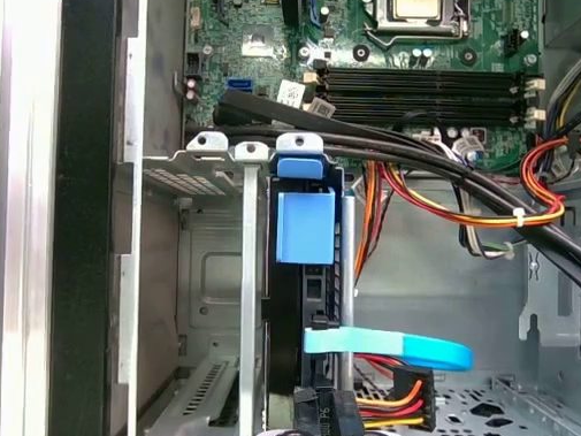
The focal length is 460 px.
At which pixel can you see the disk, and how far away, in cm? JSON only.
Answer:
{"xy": [300, 291], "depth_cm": 17.1}

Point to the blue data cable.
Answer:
[390, 346]

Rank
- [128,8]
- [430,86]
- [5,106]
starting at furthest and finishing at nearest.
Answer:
[5,106], [430,86], [128,8]

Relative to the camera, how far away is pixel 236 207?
32.1 cm

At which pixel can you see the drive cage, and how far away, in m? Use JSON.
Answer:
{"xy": [207, 291], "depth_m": 0.318}

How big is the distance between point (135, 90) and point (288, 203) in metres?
0.067

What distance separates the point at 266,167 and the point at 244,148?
1.1 centimetres

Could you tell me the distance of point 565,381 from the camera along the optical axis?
0.916 ft

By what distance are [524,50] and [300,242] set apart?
25.2 centimetres

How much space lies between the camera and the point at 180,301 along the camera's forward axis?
1.037 ft

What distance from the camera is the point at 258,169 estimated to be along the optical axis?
0.171 meters

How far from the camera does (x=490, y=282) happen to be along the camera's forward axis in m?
0.323

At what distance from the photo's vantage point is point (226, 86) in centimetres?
31.3

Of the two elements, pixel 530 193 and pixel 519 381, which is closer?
pixel 530 193

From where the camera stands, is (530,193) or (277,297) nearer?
(277,297)

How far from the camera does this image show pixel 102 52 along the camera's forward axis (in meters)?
0.154

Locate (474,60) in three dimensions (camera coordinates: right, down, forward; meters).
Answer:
(0.127, -0.109, 0.313)

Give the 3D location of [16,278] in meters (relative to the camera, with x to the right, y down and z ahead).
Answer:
(-0.197, 0.044, 0.326)

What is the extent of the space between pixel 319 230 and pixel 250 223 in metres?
0.026

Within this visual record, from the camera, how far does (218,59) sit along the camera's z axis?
315mm

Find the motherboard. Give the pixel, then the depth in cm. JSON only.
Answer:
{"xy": [413, 50], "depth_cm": 31.3}
